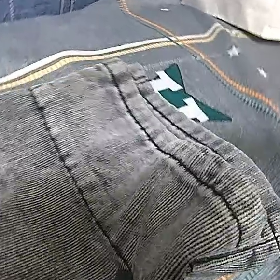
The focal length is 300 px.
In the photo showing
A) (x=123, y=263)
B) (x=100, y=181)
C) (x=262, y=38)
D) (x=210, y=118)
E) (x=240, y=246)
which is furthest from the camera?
(x=262, y=38)

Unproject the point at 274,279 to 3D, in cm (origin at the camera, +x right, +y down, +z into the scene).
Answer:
(9.2, 9.0, 17.0)

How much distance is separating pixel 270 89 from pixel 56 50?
0.766 feet

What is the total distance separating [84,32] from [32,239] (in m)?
0.26

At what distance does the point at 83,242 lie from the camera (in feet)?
0.47

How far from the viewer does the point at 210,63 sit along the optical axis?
0.32m

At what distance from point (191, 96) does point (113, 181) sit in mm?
144

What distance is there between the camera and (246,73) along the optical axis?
1.071ft

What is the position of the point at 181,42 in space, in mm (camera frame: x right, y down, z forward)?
(48, -120, 347)

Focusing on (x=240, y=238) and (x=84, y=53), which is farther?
(x=84, y=53)

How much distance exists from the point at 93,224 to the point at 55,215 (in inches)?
0.82

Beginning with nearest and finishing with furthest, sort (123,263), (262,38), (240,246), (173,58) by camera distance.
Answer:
(240,246)
(123,263)
(173,58)
(262,38)

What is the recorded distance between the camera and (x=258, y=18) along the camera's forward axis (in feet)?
1.21

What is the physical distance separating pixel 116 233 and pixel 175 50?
0.24m

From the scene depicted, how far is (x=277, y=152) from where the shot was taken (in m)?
0.24

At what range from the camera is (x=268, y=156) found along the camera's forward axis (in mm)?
239

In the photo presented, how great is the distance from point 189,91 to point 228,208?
6.91 inches

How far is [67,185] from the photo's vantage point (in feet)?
0.52

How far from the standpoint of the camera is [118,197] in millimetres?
150

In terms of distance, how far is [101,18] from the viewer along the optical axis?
0.36 m

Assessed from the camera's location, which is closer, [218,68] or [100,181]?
[100,181]

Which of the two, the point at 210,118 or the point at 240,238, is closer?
the point at 240,238

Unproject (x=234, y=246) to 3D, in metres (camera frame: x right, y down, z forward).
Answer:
(0.039, 0.042, 0.111)
